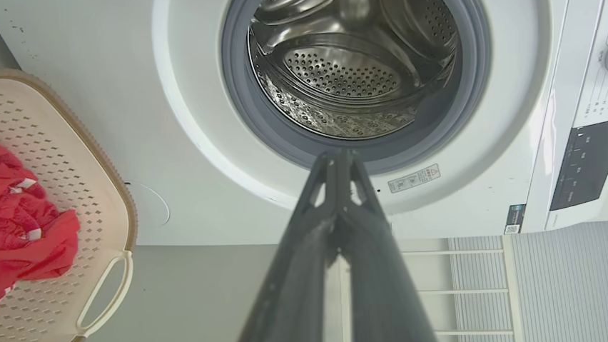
The range from the camera to point 198,322 is 95 centimeters.
The depth of point 176,138 is 53 centimeters.
Out of point 449,32 and point 425,165, closest to the camera is point 449,32.
